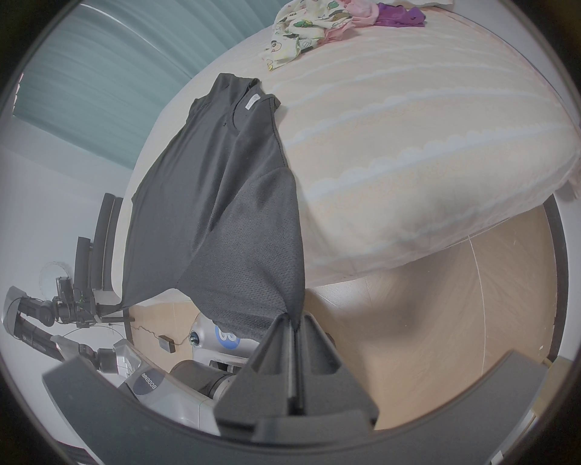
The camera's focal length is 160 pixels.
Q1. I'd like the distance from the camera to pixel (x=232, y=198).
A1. 17.6 cm.

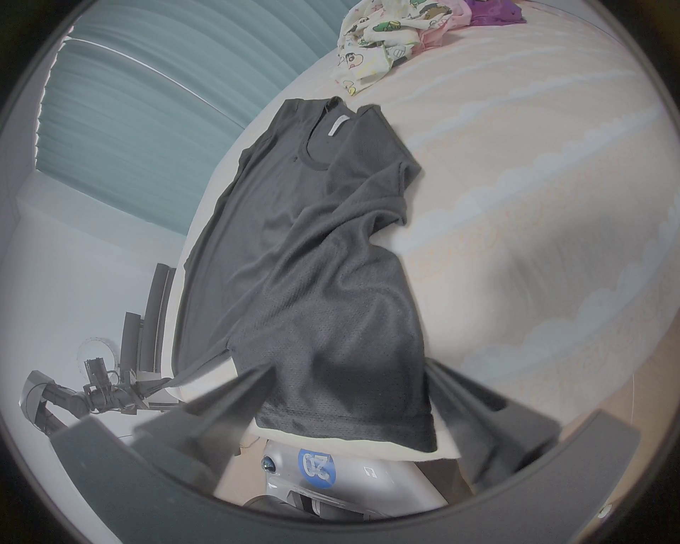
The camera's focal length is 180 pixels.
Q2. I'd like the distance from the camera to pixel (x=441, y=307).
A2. 8.1 cm.

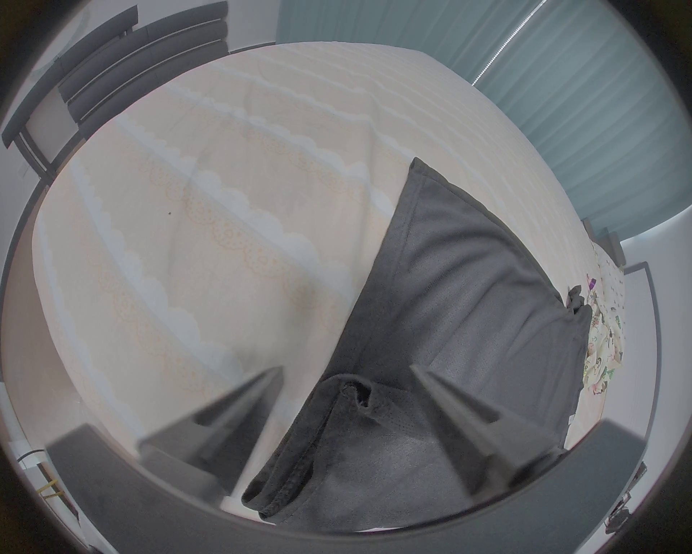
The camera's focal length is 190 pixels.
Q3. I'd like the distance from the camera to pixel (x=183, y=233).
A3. 9.5 cm.

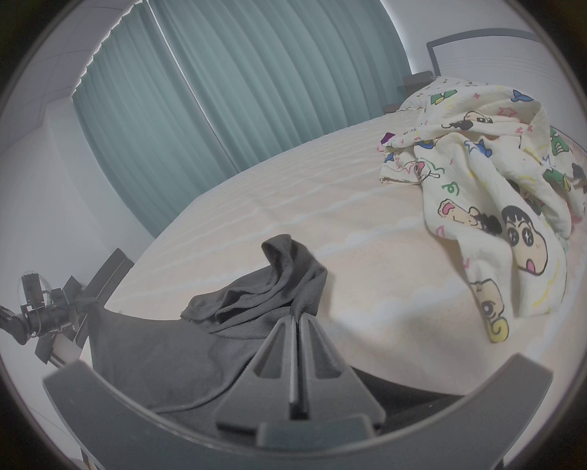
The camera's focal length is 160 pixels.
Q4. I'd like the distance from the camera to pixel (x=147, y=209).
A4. 161.4 cm.

